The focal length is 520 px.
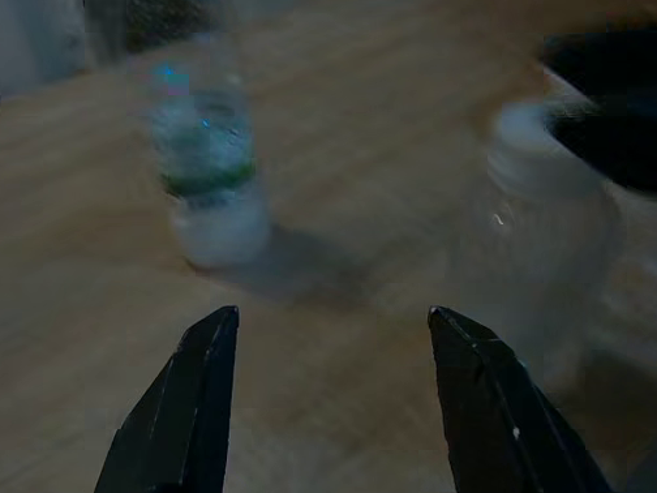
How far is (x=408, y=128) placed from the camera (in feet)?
1.525

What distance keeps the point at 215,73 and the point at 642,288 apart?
26.5cm

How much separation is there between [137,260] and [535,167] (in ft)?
0.875

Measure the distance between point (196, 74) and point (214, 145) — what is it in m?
0.039

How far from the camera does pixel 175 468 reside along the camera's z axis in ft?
0.210

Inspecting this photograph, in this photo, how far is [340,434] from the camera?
0.782 ft

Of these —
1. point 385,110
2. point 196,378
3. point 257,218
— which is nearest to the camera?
point 196,378

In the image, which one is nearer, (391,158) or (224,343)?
(224,343)

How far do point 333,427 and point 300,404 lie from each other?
0.81 inches

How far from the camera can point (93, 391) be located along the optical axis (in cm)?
26.4

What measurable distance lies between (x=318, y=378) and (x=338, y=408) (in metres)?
0.021

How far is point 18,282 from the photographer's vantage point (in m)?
0.339

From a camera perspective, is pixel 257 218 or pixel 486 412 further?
pixel 257 218

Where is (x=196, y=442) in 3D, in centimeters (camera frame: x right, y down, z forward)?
(-1.8, 2.7, 6.8)

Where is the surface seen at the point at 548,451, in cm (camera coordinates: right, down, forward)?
(3.0, 2.8, 7.0)

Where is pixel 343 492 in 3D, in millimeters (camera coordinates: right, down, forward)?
(6, 105, 217)

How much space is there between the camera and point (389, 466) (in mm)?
225

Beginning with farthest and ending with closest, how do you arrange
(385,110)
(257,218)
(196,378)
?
(385,110) → (257,218) → (196,378)

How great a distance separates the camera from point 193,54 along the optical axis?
255mm

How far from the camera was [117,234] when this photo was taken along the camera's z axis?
37.2 cm

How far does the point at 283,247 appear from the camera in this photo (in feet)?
1.144

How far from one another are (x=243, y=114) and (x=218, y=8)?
0.060 metres

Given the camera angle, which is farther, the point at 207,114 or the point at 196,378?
the point at 207,114
